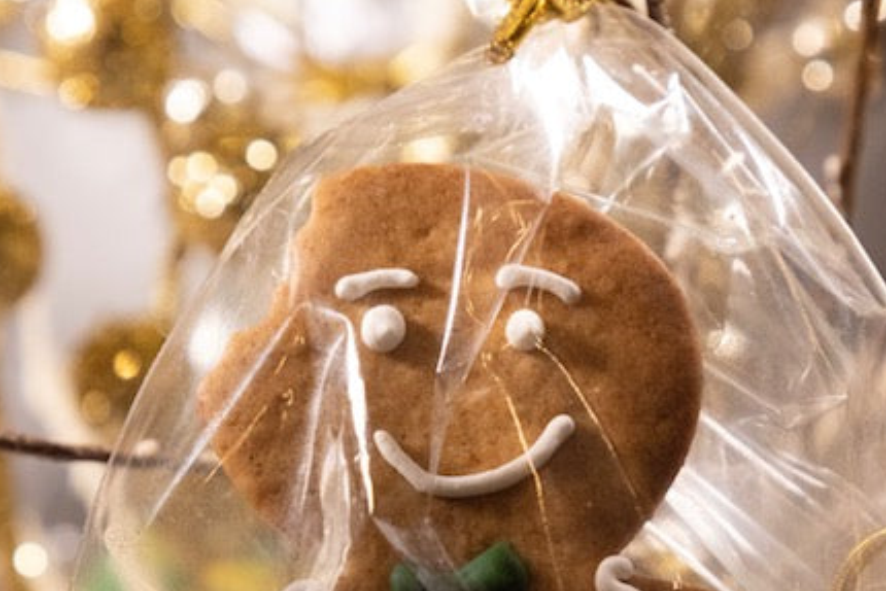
1. In three-dimensional space, how far apart are the cookie head seen at x=501, y=355 and the spot at pixel x=542, y=85? A rough figure will do.
approximately 5 cm
2. Range to the cookie head? A rough figure will do.
approximately 34 cm
3. What is the Euclidean distance between the spot at pixel x=619, y=56 and the spot at pixel x=481, y=398? A rough figure will do.
approximately 6 cm
4. 84 cm — is the spot at pixel x=297, y=559 closer than that to the camera? Yes or no?
yes
5. Depth estimate for the spot at pixel x=481, y=398, please. A rough figure will do.
approximately 34 cm
6. depth of the spot at pixel x=542, y=85
A rough figure will do.
approximately 37 cm
